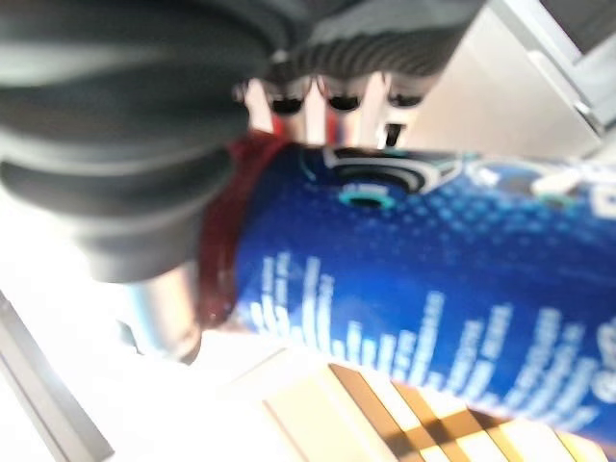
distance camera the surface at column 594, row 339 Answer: 2.7 inches
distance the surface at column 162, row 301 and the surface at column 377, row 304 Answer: 2.5 inches
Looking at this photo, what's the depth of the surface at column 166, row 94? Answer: 2.1 inches
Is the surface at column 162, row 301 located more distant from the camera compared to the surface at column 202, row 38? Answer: yes
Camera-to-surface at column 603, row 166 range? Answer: 3.4 inches
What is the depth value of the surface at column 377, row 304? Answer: 3.7 inches
